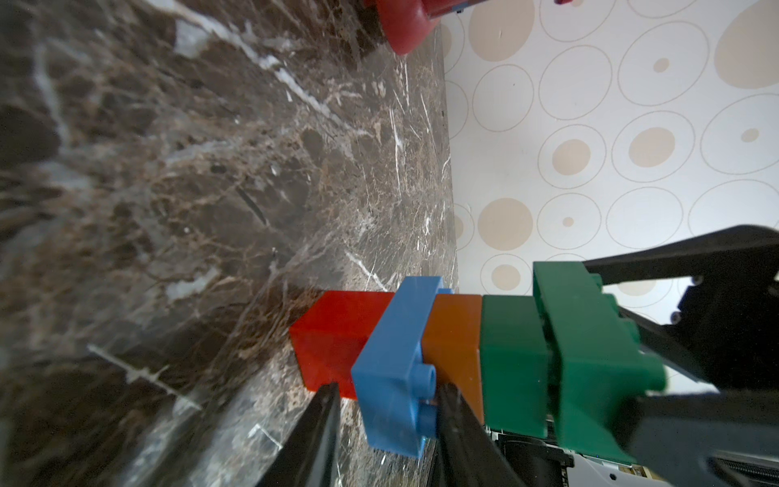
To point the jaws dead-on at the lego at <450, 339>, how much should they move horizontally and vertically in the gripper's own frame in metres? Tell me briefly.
Shift it 0.022 metres to the right and 0.020 metres up.

